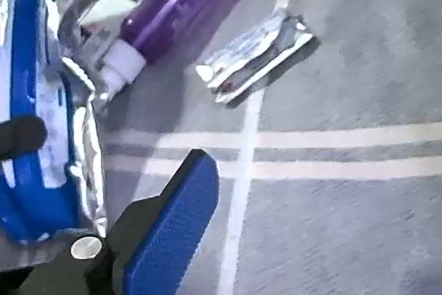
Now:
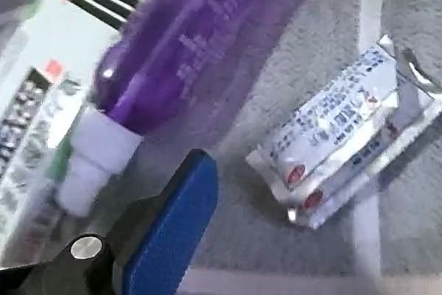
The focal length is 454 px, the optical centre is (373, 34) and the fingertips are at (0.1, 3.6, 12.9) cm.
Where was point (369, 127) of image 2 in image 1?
[262, 48]
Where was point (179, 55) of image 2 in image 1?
[172, 16]
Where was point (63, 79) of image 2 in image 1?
[100, 31]
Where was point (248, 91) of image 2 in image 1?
[210, 38]
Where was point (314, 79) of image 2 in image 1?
[244, 30]
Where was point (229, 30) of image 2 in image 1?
[204, 7]
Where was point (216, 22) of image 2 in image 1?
out of view
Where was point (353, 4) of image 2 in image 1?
out of view
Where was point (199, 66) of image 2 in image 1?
[184, 23]
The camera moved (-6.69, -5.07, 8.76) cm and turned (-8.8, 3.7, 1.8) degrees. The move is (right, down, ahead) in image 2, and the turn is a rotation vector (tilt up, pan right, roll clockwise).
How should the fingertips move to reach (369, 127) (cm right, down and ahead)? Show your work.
Match in image 1: (262, 48)
Lens distortion: small
Without the rotation = (262, 48) rotated by (8.8, -3.7, -1.8) degrees = (229, -18)
Disparity in y = -18 − 127 = -145 px
Pixels from centre = -18 − 34 = -52 px
Depth = (focal length × move down − pixels from centre × move ahead) ÷ disparity = (454 × (-5.07) − (-52) × 8.76) ÷ (-145) = (-2301.78 − (-455.52)) ÷ (-145) = -1846.26 ÷ (-145) = 12.7 cm
Right of the camera = (x − centre x) × depth ÷ focal length = (369 − 373) × 12.7 ÷ 454 = -0.1 cm
Down from the camera = (y − centre y) × depth ÷ focal length = (127 − 34) × 12.7 ÷ 454 = 2.6 cm
Offset = (right, down, depth) − fingertips = (-0.1, 2.6, 12.7) − (0.1, 3.6, 12.9) = (-0.2, -1.0, -0.2) cm
Between the fingers? maybe
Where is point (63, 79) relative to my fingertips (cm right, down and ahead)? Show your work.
Match in image 1: (100, 31)
Lens distortion: too large to triangulate
Depth ≈ 14.3 cm
Right of the camera ≈ -11.8 cm
Down from the camera ≈ 1.7 cm
Offset = (right, down, depth) − fingertips = (-11.8, 1.7, 14.3) − (0.1, 3.6, 12.9) = (-11.9, -1.9, 1.4) cm
Between the fingers? no
